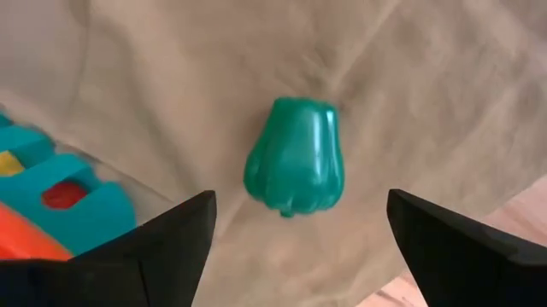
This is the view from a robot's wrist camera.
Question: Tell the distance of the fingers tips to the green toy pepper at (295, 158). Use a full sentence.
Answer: From the fingertips, the distance to the green toy pepper at (295, 158) comes to 0.018 m.

